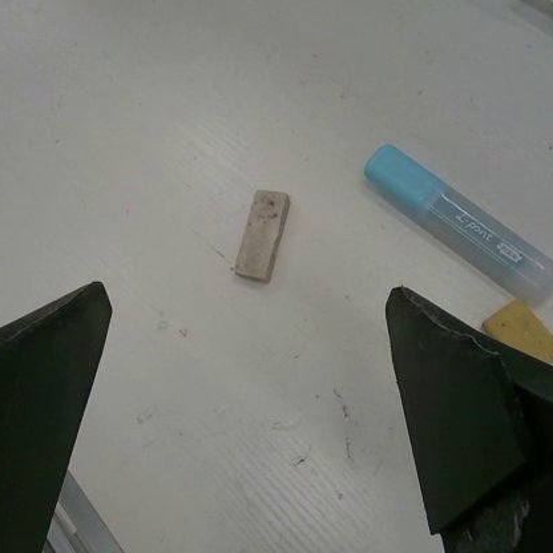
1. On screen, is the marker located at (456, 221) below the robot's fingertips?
No.
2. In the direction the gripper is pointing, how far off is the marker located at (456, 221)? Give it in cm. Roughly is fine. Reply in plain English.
The forward distance from the fingertips along the gripper's axis to the marker located at (456, 221) is 10 cm.
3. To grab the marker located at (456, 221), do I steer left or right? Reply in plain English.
With respect to the fingers, the marker located at (456, 221) is located on the right.
